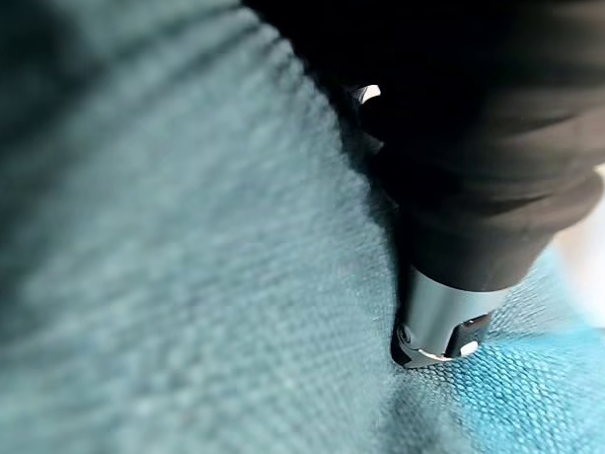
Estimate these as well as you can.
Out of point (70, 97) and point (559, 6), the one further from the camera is point (70, 97).
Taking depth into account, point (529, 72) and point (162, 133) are 0.088 m apart.
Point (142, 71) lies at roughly 0.084 m from the camera.
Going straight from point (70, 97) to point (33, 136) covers 0.012 m.
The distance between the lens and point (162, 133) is 0.086 m.
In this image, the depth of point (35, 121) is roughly 0.067 m.
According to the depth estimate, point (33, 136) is 0.066 m from the camera.
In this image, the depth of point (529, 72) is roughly 0.067 m.
